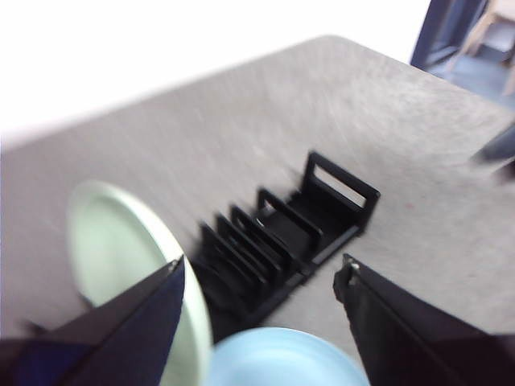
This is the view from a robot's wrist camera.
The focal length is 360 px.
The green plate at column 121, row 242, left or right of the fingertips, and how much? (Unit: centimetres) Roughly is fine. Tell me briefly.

Approximately 13 cm left.

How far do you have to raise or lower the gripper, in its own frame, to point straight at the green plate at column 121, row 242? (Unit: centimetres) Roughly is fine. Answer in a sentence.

Go 9 cm down.

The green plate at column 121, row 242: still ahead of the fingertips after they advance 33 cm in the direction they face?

no

